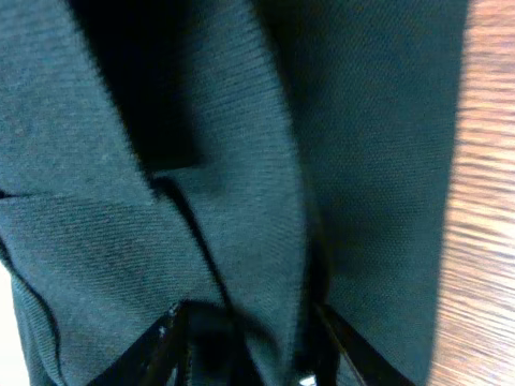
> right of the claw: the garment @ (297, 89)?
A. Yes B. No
A
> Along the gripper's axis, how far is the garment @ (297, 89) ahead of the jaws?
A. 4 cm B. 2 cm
A
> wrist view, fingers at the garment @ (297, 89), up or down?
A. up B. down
A
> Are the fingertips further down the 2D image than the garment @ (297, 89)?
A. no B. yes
B
